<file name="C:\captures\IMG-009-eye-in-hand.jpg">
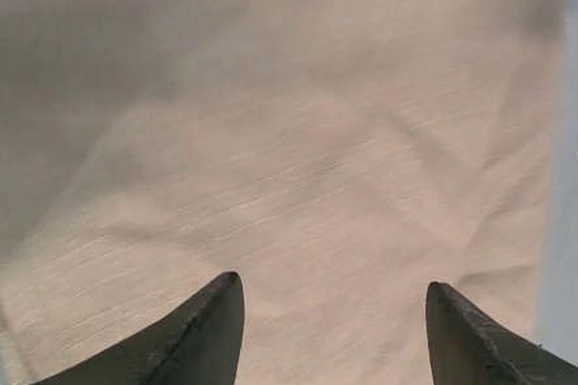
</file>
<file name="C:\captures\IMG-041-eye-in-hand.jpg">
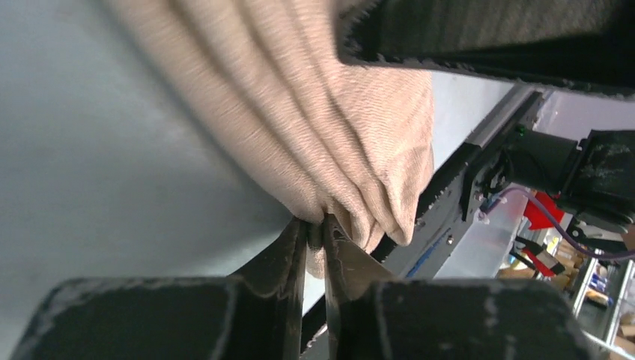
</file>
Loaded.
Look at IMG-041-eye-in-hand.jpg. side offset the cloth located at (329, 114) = right by 5mm
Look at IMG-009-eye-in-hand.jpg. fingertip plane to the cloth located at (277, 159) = 62mm
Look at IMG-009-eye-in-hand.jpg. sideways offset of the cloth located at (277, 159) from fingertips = left by 19mm
